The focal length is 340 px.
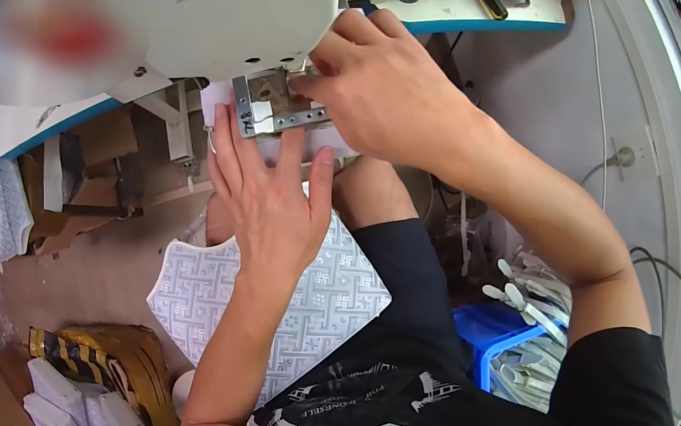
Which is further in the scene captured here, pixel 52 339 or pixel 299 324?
pixel 52 339

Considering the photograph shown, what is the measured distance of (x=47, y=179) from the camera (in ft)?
1.847

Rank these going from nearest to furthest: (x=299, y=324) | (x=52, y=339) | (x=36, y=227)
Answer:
(x=299, y=324) < (x=36, y=227) < (x=52, y=339)

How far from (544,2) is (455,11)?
0.204 m

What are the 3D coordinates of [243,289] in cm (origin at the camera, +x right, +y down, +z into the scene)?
(-9.5, 7.4, 32.1)

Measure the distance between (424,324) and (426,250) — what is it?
129mm

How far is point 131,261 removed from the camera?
109.4cm

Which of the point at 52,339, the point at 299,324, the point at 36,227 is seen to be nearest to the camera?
the point at 299,324

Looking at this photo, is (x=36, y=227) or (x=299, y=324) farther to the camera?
(x=36, y=227)

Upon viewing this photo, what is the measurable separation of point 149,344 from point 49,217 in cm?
67.6

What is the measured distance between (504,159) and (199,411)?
1.325 feet

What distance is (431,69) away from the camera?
0.232 meters

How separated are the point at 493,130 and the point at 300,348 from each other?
362 mm

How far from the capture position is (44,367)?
2.529 ft

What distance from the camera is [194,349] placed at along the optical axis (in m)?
0.424

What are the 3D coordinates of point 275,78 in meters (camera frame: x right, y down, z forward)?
(-0.060, -0.125, 0.300)

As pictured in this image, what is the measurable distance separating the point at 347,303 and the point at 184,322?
234 mm

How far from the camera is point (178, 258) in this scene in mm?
452

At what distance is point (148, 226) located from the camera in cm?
110.1

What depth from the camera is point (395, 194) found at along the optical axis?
570 mm

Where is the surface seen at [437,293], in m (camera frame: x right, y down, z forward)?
(0.161, 0.134, 0.546)

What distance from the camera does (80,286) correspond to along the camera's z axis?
106.4 centimetres
